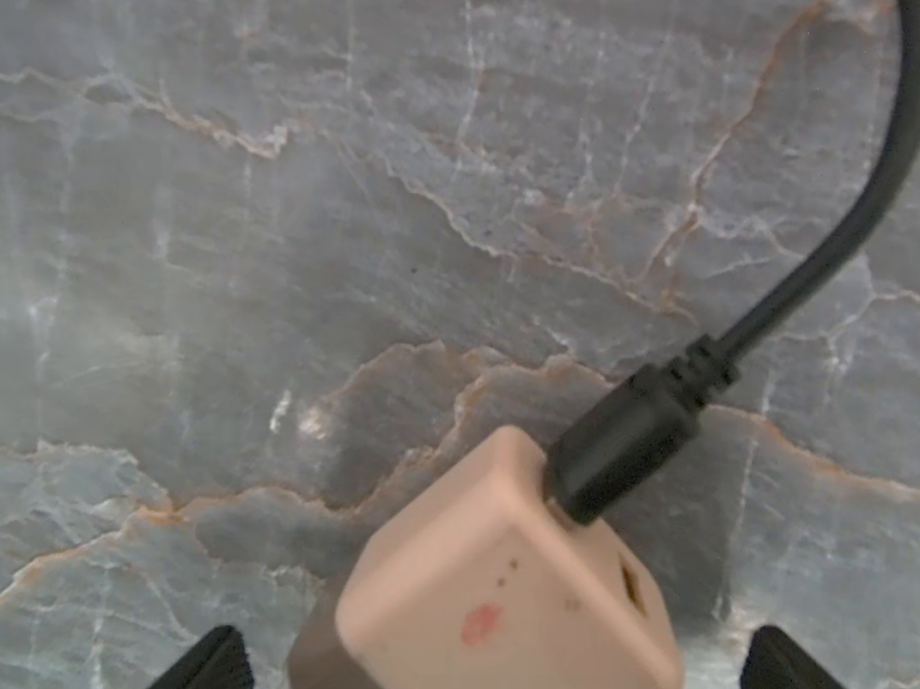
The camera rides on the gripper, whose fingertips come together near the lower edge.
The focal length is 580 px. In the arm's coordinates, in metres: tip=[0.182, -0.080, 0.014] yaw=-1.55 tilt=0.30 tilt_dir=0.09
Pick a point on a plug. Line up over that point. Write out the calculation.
Plug: at (487, 654)
Where the gripper would land: (488, 657)
Gap right in the image ≈ 0.000 m
Gap up in the image ≈ 0.012 m
Image right, in the arm's axes = (cos(yaw), sin(yaw)) = (cos(-1.55), sin(-1.55)) = (0.021, -1.000)
Image up, in the arm's axes = (-sin(yaw), cos(yaw)) = (1.000, 0.021)
Move = gap right * image right + gap up * image up = 0.000 * (0.021, -1.000) + 0.012 * (1.000, 0.021) = (0.012, 0.000) m
New position = tip + move = (0.182, -0.080) + (0.012, 0.000) = (0.194, -0.080) m
Length of the move = sqrt(0.012^2 + 0.000^2) = 0.012 m
Lined up to begin with (within 0.02 m)? 0.012 < 0.02, so yes
